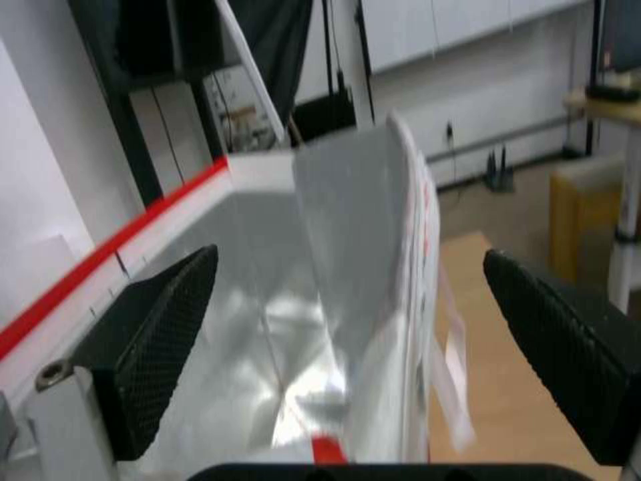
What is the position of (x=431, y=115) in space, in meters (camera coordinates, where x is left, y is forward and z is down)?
(-0.874, 2.568, -0.775)

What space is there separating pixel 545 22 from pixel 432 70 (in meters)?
0.828

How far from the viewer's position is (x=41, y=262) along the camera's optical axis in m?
0.704

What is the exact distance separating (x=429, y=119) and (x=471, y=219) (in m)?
0.770

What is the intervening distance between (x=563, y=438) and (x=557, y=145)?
2.910 m

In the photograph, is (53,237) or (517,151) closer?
(53,237)

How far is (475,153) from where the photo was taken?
263.9 centimetres

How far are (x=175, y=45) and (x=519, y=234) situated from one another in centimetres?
189.1

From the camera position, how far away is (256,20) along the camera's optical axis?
1063mm

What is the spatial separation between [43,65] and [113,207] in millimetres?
258

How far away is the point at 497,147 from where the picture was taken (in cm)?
261.5

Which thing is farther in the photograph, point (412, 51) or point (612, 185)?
point (412, 51)

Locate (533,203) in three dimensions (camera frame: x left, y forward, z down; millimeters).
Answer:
(-1378, 2088, -204)

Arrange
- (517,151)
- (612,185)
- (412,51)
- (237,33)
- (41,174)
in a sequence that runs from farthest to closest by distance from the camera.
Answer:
(517,151), (412,51), (612,185), (237,33), (41,174)

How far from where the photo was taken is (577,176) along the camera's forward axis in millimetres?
1422

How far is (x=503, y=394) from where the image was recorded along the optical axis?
38.3 centimetres

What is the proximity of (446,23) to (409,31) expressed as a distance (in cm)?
23.3

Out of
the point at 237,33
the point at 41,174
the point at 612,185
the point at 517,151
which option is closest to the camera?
the point at 41,174

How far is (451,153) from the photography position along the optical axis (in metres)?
2.650

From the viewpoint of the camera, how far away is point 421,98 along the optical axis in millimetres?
2528

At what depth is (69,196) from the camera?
2.247ft

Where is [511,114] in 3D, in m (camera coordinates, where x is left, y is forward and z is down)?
(-1.510, 2.552, -0.780)
